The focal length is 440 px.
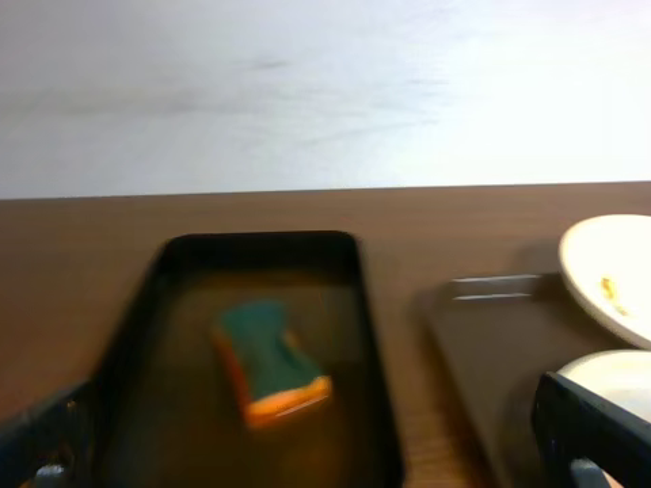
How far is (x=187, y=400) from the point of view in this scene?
0.298 meters

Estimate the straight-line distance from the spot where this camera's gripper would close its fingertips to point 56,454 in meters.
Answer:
0.050

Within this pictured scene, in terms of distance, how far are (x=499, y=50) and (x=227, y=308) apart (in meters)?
0.445

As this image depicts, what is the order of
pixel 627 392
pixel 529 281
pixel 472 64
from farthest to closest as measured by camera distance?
pixel 472 64, pixel 529 281, pixel 627 392

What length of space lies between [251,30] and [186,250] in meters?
0.275

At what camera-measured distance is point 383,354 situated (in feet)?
1.103

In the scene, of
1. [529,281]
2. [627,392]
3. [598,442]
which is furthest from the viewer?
[529,281]

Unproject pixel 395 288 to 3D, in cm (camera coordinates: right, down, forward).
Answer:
(6.5, 4.1, 41.1)

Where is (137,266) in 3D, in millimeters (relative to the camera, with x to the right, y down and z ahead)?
(-190, 23, 443)

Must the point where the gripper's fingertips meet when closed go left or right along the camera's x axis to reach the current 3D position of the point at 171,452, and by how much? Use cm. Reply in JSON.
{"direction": "left", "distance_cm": 9.1}

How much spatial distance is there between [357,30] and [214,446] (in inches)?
18.27

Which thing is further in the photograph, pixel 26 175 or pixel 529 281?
pixel 26 175

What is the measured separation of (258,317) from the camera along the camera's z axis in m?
0.353

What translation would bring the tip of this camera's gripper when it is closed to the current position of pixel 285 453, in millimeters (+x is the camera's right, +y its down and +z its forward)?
(-22, 93, 170)

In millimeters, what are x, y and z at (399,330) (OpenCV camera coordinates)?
(60, 70, 361)

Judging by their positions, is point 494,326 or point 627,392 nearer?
point 627,392

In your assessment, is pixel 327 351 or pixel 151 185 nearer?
pixel 327 351

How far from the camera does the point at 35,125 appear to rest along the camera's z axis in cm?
55.3

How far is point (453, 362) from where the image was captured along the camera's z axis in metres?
0.330

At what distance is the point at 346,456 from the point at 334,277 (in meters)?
0.187

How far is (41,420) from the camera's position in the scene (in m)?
0.075

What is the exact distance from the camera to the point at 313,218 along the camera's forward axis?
533 mm

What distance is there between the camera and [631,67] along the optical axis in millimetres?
554

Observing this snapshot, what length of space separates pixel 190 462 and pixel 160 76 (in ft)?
1.471

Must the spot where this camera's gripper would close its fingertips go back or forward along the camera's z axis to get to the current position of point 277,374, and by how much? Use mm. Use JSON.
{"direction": "forward", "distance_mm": 201}

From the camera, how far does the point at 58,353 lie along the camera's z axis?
0.339 meters

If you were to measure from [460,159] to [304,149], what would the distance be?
0.213 m
